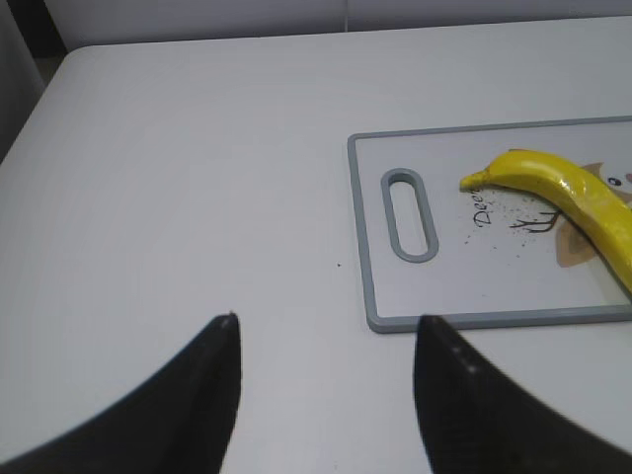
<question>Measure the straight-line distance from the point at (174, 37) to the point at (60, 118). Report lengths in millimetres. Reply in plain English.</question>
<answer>The straight-line distance between the point at (174, 37) and the point at (60, 118) is 210 millimetres.</answer>
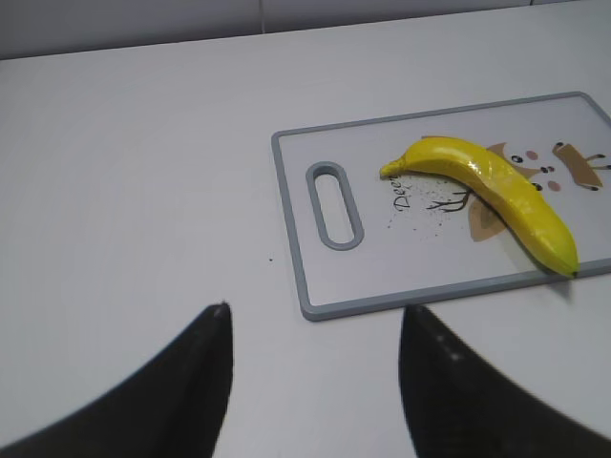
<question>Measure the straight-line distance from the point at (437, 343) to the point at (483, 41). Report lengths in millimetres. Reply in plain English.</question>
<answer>The straight-line distance between the point at (437, 343) and the point at (483, 41) is 620 millimetres.</answer>
